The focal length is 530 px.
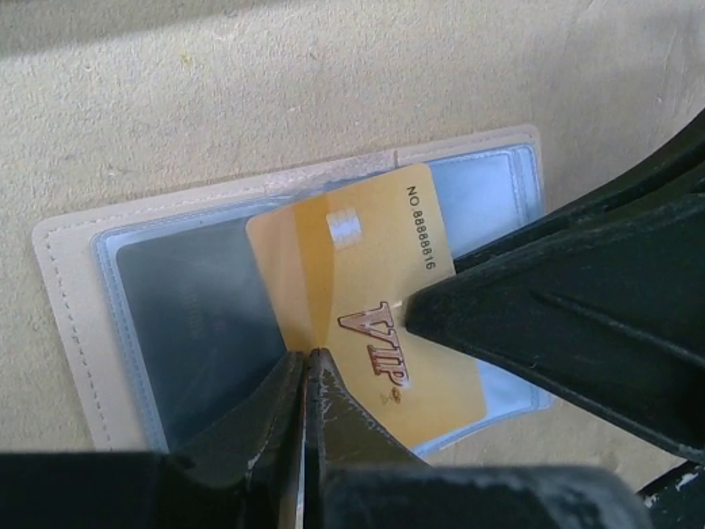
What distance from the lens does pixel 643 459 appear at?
0.813ft

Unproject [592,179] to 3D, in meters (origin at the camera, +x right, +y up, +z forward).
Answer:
(0.093, 0.033, 0.206)

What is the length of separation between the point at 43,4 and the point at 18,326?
0.075 meters

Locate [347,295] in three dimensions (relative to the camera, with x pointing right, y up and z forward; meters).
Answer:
(-0.002, -0.009, 0.149)

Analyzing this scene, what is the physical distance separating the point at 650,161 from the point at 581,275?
0.041 meters

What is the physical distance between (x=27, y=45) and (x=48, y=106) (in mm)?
13

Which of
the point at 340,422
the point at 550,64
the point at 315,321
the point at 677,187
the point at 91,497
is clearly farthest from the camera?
the point at 550,64

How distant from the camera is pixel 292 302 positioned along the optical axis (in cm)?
14.7

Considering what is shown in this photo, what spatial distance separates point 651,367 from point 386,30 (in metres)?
0.119

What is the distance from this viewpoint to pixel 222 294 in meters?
0.141

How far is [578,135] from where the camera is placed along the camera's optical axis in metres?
0.200

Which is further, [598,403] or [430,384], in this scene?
[430,384]

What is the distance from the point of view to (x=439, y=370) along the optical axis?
6.36 inches

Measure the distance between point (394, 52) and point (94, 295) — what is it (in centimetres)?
11.0

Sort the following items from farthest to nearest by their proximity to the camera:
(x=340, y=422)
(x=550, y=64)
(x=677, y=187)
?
(x=550, y=64) > (x=677, y=187) > (x=340, y=422)

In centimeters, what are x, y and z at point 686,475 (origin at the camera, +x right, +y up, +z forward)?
(16.5, -10.4, 26.1)

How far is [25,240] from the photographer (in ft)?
0.396

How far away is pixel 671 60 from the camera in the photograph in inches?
8.63

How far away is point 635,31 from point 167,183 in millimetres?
187

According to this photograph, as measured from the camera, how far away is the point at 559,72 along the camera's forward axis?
0.629 feet

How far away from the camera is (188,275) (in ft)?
0.450

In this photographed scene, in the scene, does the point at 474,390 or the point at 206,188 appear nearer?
the point at 206,188

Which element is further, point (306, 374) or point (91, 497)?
point (306, 374)
